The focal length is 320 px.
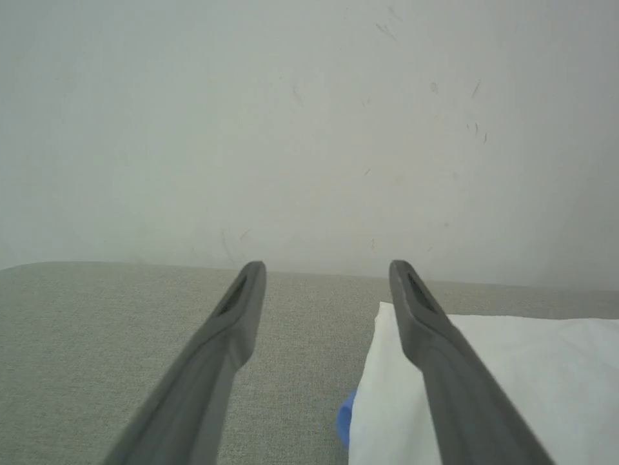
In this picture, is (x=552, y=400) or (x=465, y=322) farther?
(x=465, y=322)

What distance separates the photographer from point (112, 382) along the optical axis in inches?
10.65

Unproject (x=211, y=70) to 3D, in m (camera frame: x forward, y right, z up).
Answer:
(0.472, -0.144, 0.240)

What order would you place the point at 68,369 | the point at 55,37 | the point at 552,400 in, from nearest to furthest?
1. the point at 552,400
2. the point at 68,369
3. the point at 55,37

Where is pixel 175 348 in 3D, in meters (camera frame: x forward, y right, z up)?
(0.299, -0.121, -0.105)

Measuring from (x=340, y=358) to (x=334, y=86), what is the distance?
382mm

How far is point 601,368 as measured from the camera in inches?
9.67

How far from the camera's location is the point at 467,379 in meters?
0.06

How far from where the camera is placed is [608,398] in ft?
0.73

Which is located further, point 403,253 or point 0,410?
point 403,253

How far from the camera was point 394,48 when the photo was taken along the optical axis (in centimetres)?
44.2

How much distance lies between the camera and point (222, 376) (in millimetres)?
71

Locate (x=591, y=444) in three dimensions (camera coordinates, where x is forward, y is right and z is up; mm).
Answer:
(196, 194, -147)

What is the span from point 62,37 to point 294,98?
0.34 m

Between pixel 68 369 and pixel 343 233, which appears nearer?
pixel 68 369

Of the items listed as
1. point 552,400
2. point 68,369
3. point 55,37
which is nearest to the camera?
point 552,400

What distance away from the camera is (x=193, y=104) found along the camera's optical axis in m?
0.50

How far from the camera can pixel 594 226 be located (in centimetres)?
54.7

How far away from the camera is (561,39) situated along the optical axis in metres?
0.42

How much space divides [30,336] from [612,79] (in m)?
0.83

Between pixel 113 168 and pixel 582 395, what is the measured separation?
67.2 cm

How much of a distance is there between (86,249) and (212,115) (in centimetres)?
36.1

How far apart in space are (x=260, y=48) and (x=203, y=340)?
481 mm
